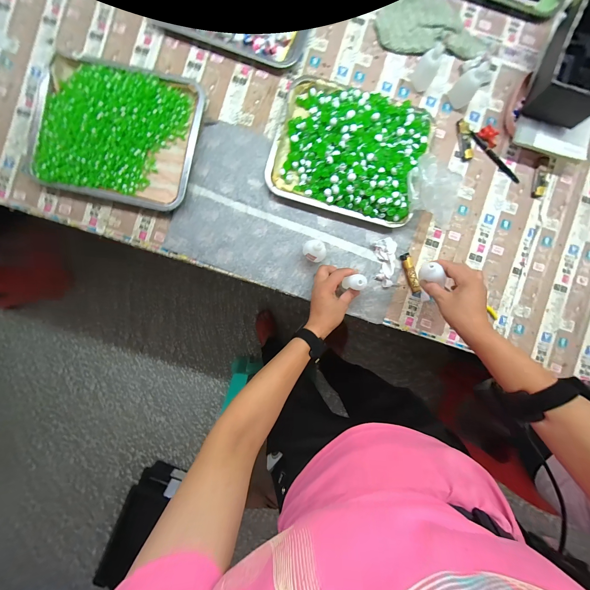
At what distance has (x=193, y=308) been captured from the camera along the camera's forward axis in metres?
1.18

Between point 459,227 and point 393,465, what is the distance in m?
0.46

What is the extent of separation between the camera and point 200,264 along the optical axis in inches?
19.95

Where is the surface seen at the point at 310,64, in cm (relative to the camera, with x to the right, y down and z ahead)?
(3.1, -46.5, 50.4)

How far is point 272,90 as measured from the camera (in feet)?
1.65

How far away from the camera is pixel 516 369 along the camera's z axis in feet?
1.03

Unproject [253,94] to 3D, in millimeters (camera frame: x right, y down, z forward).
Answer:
(-83, -405, 503)

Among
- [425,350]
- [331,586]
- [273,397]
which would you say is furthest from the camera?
[425,350]

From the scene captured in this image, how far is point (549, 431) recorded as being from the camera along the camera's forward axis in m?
0.28

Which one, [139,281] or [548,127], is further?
[139,281]

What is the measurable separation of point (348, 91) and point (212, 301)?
96.2 cm

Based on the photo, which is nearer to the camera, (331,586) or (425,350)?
(331,586)

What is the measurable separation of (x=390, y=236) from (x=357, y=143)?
18.5cm

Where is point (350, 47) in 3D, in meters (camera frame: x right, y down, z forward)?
(0.111, -0.497, 0.500)

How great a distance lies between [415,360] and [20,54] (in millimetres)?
1546

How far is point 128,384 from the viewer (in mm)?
1234

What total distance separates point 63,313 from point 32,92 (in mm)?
1100

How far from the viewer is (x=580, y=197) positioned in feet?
1.67

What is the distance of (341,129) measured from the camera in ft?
1.51

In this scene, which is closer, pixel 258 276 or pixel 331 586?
pixel 331 586

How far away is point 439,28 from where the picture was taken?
0.48 meters

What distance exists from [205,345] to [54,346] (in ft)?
2.62

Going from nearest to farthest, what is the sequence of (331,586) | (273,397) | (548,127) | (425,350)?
(331,586)
(273,397)
(548,127)
(425,350)
